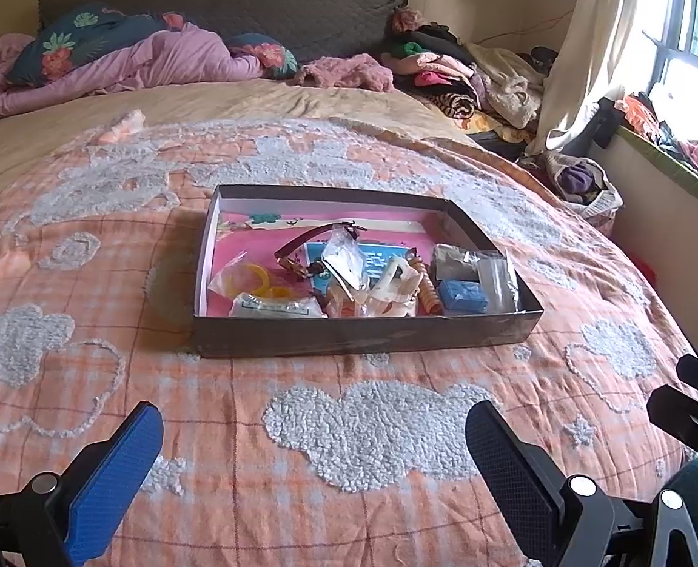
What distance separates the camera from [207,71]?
123.1cm

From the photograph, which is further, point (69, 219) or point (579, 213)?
point (579, 213)

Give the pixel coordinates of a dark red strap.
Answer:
(291,244)

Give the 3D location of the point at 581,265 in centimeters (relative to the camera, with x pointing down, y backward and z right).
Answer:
(-3.2, -48.6, 35.2)

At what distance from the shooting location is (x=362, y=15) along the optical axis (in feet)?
5.587

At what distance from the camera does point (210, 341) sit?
0.246m

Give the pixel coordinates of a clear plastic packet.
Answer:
(343, 264)

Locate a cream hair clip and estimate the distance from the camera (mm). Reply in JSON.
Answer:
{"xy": [395, 288], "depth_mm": 314}

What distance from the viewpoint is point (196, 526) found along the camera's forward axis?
6.45 inches

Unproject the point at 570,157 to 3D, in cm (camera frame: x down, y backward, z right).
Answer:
(-61.7, -151.8, 109.2)

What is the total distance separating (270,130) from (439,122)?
61.6 cm

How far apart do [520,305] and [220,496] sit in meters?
0.307

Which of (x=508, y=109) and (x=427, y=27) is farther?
(x=427, y=27)

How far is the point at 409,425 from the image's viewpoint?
0.811ft

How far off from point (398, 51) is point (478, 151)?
1.226 meters

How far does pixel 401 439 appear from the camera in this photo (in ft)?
0.777

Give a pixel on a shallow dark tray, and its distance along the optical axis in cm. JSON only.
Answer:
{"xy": [361, 337], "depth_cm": 27.5}

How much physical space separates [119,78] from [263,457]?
4.997 ft

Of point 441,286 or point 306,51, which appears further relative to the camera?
point 306,51

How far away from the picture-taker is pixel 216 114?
834 millimetres

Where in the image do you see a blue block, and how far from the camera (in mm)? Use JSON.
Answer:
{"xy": [463, 296], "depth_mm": 329}

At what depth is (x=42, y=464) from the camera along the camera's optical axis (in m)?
0.158

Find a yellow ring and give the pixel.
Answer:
(252, 282)
